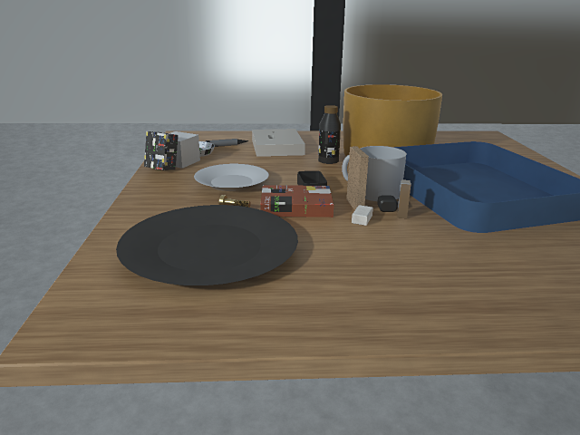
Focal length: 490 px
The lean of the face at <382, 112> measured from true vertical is 0°.
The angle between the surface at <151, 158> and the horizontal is 75°.
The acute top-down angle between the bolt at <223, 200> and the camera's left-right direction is 16°.
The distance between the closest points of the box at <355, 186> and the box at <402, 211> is 5.9 centimeters.
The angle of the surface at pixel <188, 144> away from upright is 1°.
